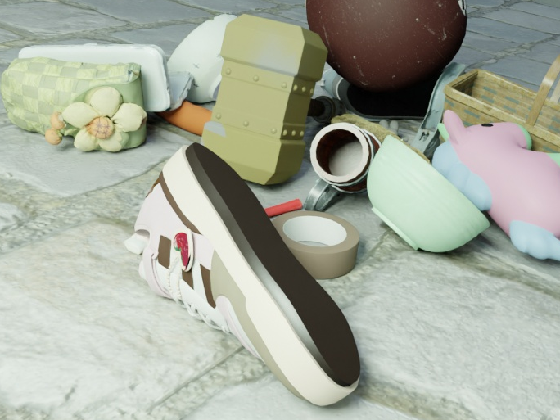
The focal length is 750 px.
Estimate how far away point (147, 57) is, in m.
0.977
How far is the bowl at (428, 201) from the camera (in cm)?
82.1
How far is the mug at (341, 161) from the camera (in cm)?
88.4
